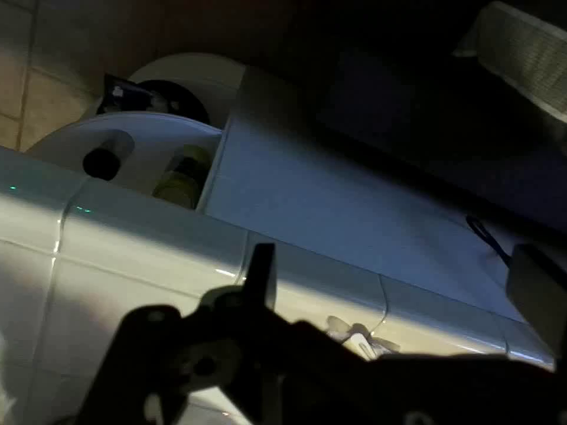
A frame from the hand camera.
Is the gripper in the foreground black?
Yes, the gripper parts at the bottom look black.
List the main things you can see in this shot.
A white tiled ledge, a pale flat surface, a rounded white surface with small containers on it, a large dark panel, a pale mesh-like item at the top right, and the black gripper.
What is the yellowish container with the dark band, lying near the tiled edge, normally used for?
It looks like a small jar or bottle, which is normally used for storing something like food or liquid.
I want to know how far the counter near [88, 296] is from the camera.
It's 42.0 cm away.
